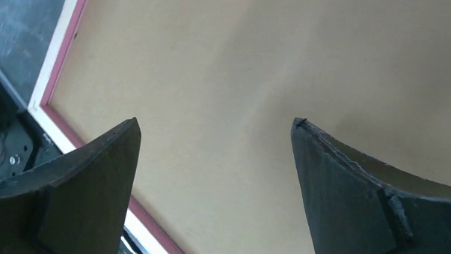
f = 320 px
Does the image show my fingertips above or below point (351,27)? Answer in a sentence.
The fingertips appear below point (351,27) in the image.
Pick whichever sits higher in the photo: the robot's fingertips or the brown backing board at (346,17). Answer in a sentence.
In the photo, the brown backing board at (346,17) appears higher than the robot's fingertips.
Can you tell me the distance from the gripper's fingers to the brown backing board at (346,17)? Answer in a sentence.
Distance from the claw tips to the brown backing board is estimated at 10.2 centimeters.
